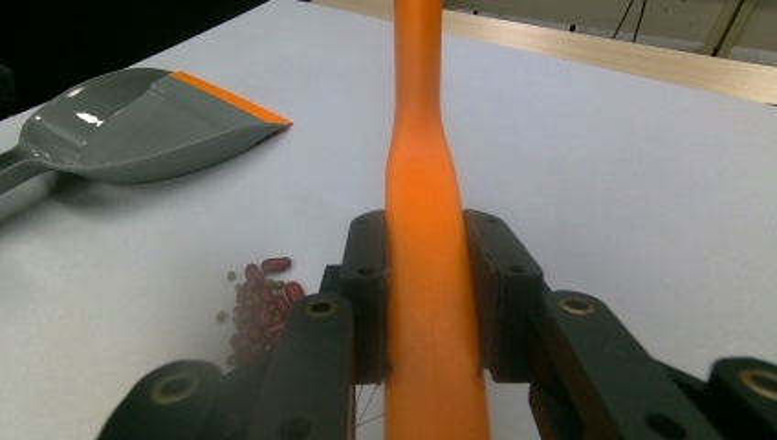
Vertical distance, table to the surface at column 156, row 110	0.0 cm
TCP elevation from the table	8.0 cm
